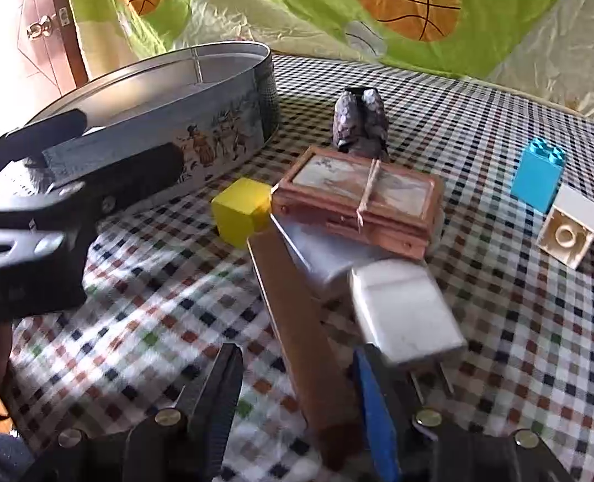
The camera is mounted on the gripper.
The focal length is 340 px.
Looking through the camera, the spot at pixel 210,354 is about 13.6 cm away.
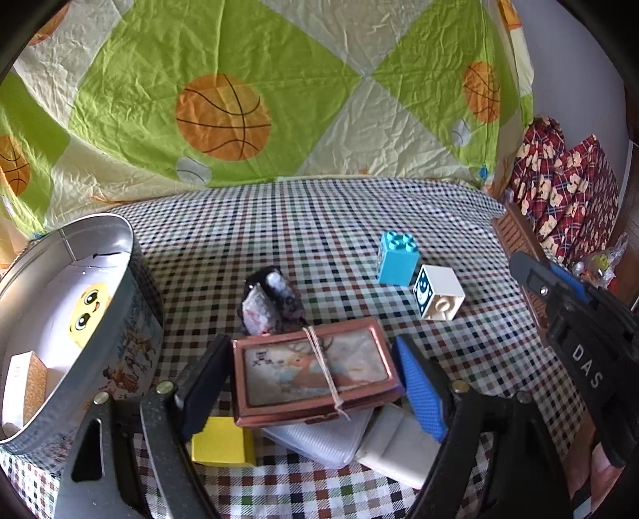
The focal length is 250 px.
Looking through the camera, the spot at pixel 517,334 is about 17.3 cm away.
